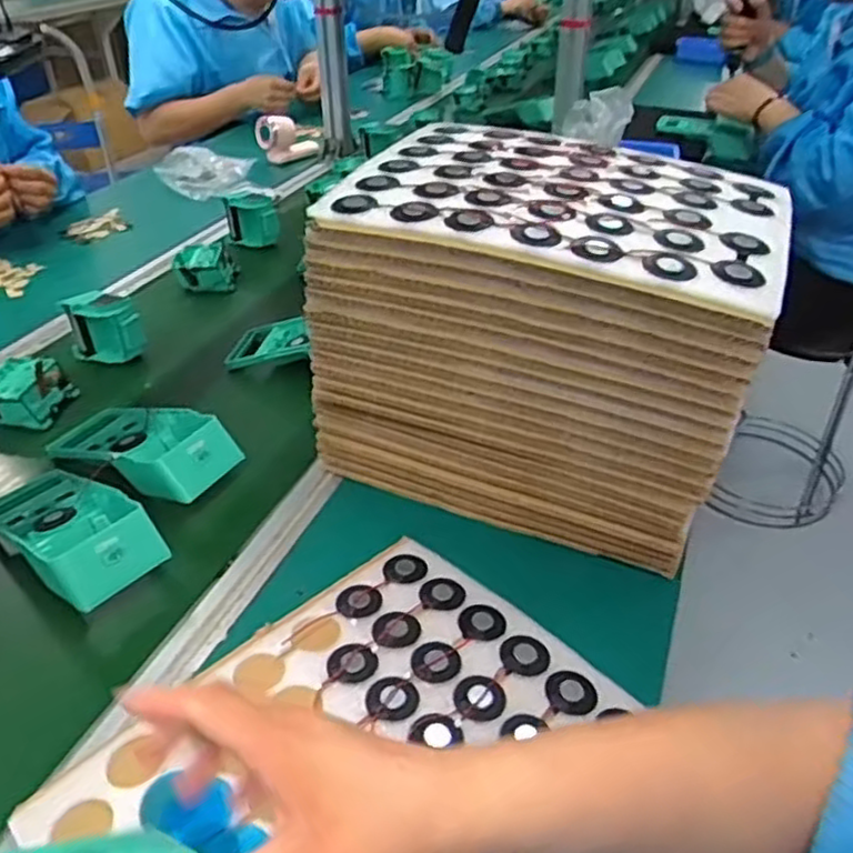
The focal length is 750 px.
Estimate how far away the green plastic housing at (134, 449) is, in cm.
69.1
